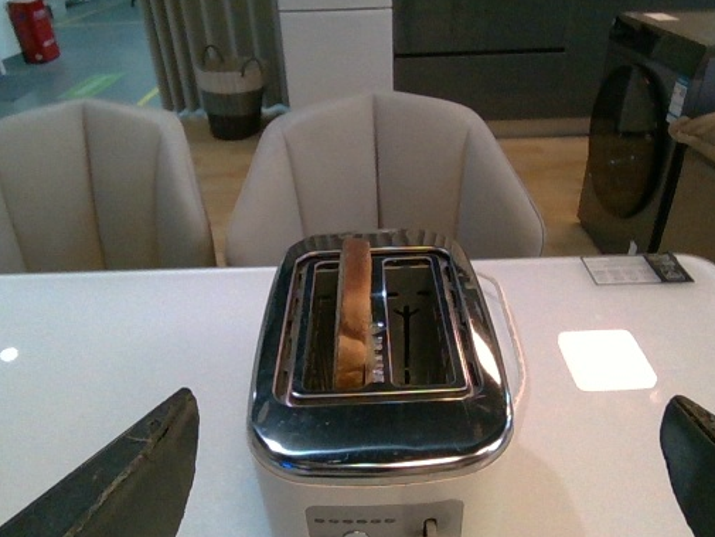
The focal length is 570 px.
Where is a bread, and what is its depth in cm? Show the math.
Location: (351, 313)
Edge pixels: (335, 313), (371, 314)
Span in pixels = √((371 − 335)² + (314 − 313)²) = 36 px
Real span ≈ 2.2 cm
Distance from the camera = focal length × real span ÷ span in pixels = 570 × 2.2 ÷ 36 = 34.8 cm
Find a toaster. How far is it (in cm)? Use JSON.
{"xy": [384, 505], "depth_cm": 29.0}
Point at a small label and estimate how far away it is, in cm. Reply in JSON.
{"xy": [633, 267], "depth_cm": 78.6}
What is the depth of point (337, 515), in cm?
29.3
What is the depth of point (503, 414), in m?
0.31
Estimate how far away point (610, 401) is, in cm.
57.7
